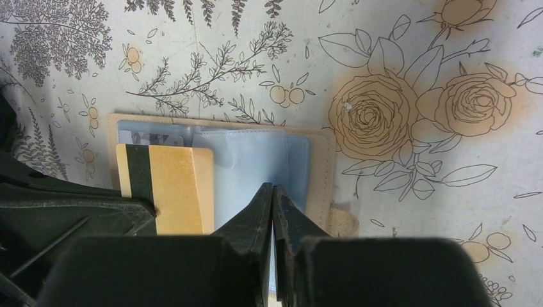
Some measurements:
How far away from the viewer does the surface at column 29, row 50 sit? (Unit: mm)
Approximately 219 mm.

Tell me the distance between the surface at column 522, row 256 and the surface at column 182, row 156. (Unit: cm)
Approximately 16.4 cm.

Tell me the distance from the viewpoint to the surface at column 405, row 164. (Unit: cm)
Approximately 12.9 cm.

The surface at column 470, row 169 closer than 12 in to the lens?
Yes.

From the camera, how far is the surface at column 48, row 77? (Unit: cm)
Approximately 21.7 cm.

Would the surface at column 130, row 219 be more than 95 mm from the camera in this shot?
Yes.

